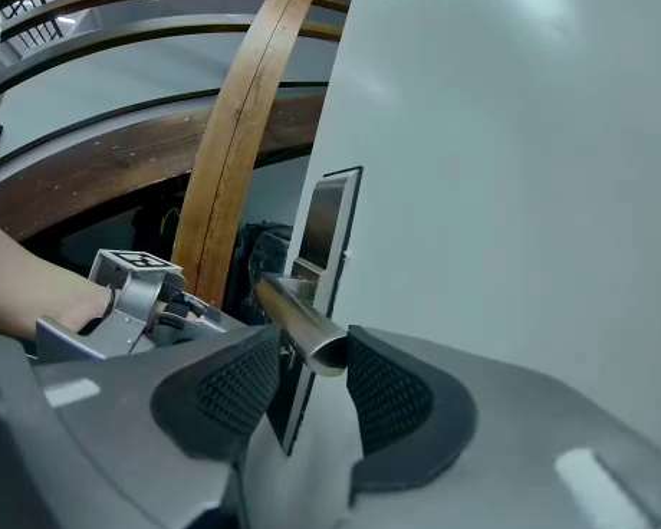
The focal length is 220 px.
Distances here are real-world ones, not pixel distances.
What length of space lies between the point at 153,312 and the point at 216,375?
12.7 centimetres

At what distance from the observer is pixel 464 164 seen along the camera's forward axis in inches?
4.56

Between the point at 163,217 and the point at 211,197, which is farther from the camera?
the point at 163,217

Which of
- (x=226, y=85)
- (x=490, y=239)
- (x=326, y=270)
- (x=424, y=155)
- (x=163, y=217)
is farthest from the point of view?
(x=163, y=217)

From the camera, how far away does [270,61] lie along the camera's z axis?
467 mm

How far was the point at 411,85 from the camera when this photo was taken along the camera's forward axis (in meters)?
0.15

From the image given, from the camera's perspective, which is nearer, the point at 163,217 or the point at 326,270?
the point at 326,270

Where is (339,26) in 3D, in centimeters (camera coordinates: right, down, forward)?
(5.3, -101.8, 60.2)

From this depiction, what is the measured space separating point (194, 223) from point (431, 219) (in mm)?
551

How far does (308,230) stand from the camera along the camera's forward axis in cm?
24.2

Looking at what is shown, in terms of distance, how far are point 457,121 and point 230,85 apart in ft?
2.03

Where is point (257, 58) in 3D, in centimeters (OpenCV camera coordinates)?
(-21.5, -60.0, 44.4)

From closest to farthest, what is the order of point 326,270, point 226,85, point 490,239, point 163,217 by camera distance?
point 490,239, point 326,270, point 226,85, point 163,217

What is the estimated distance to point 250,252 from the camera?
4.414 feet

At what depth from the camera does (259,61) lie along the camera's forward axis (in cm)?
45.0

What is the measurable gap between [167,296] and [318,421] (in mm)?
188

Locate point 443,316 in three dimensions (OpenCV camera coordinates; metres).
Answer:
(0.067, 0.033, 0.123)

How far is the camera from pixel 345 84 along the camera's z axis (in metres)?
0.24

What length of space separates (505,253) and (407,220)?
0.07 metres

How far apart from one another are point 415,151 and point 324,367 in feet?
0.52

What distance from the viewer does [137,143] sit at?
1.459 ft

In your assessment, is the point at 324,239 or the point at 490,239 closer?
the point at 490,239

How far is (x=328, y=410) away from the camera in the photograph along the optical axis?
0.19 m
